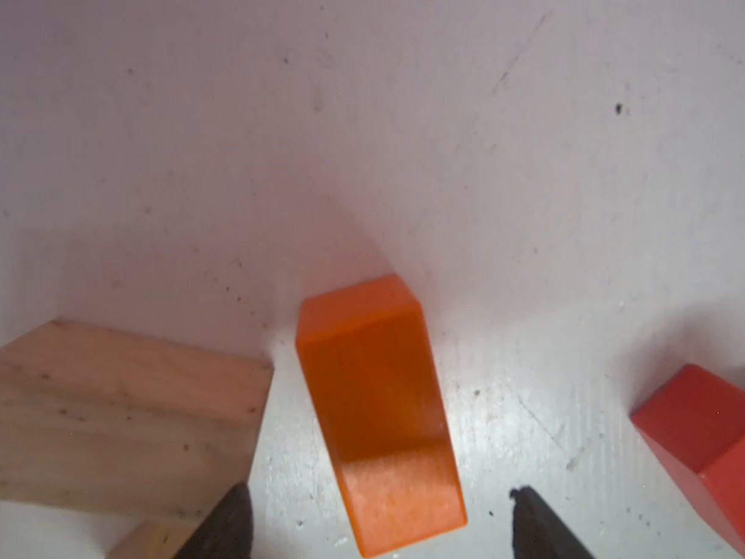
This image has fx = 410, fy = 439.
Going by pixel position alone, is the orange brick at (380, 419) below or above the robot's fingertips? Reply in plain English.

The orange brick at (380, 419) appears above the robot's fingertips in the photo.

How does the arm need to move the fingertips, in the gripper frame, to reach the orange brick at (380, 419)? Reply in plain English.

Should be 0.001 m to the right, 0.016 m up and 0.011 m forward.

